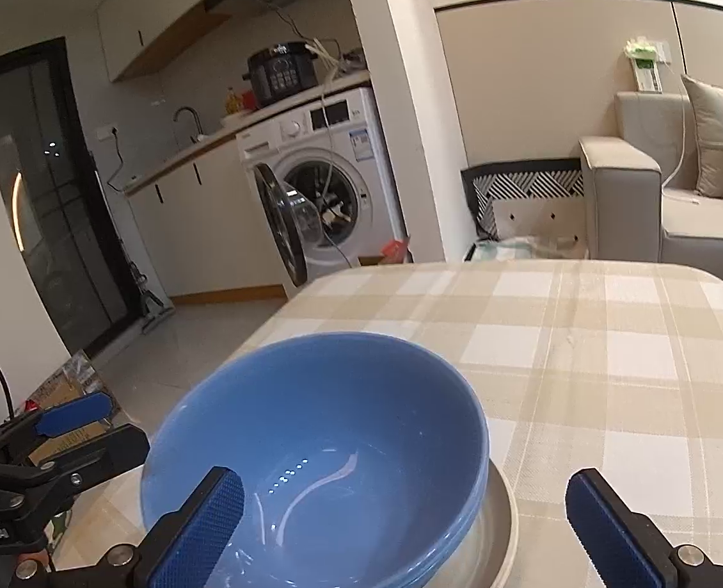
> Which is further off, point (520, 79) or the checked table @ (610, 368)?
point (520, 79)
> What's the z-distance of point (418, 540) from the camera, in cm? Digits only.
16.9
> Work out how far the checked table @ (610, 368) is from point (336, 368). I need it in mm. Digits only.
264
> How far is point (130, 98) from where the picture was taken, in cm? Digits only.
211.8
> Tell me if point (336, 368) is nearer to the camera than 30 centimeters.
Yes
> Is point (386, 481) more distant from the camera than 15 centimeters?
Yes
